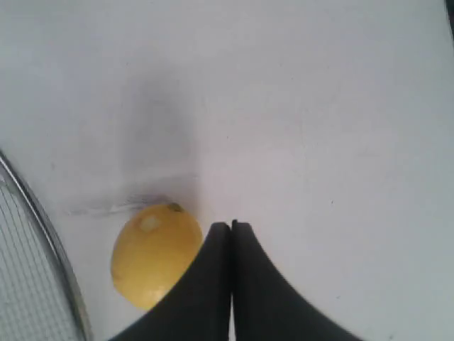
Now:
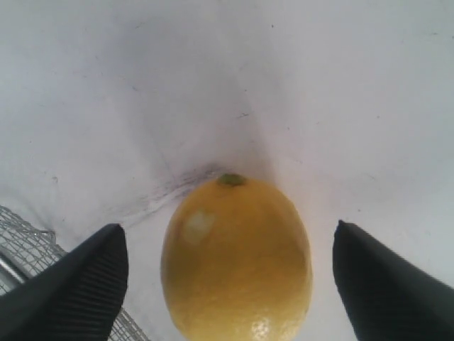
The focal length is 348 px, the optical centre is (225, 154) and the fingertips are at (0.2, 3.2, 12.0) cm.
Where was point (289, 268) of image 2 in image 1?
[188, 261]
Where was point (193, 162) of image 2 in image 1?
[152, 190]
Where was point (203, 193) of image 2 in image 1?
[157, 208]
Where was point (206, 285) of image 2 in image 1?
[144, 254]
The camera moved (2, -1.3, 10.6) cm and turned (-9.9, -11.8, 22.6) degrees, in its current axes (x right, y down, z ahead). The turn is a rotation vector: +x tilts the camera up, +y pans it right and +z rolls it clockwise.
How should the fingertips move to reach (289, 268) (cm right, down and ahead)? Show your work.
Same point in image 1: (188, 261)
Lens distortion: small
With the camera's turn undone = (188, 261) rotated by (9.9, 11.8, -22.6) degrees = (290, 192)
Parallax in y = 192 - 268 = -76 px
Pixels from centre = 192 - 154 = 38 px
Depth = (focal length * move down - pixels from centre * move ahead) / parallax = (348 * (-1.3) - 38 * 10.6) / (-76) = (-452.4 - 402.8) / (-76) = -855.2 / (-76) = 11.3 cm
Right of the camera = (x - centre x) * depth / focal length = (289 - 225) * 11.3 / 348 = 2.1 cm
Down from the camera = (y - centre y) * depth / focal length = (268 - 154) * 11.3 / 348 = 3.7 cm
Offset = (right, down, depth) - fingertips = (2.1, 3.7, 11.3) - (0.2, 3.2, 12.0) = (1.9, 0.5, -0.7) cm
Would the fingertips close on that exact spot? yes
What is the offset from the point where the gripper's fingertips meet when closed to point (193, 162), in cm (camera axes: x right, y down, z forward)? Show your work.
Same point in image 1: (152, 190)
Lens distortion: small
With the camera's turn undone = (152, 190) rotated by (9.9, 11.8, -22.6) degrees = (231, 142)
Parallax in x = 231 - 193 = 38 px
Pixels from centre = 231 - 225 = 6 px
Depth = (focal length * move right - pixels from centre * move ahead) / parallax = (348 * 2 - 6 * 10.6) / 38 = (696 - 63.6) / 38 = 632.4 / 38 = 16.6 cm
Right of the camera = (x - centre x) * depth / focal length = (193 - 225) * 16.6 / 348 = -1.5 cm
Down from the camera = (y - centre y) * depth / focal length = (162 - 154) * 16.6 / 348 = 0.4 cm
Offset = (right, down, depth) - fingertips = (-1.5, 0.4, 16.6) - (0.2, 3.2, 12.0) = (-1.7, -2.8, 4.6) cm
Would the fingertips close on that exact spot? no
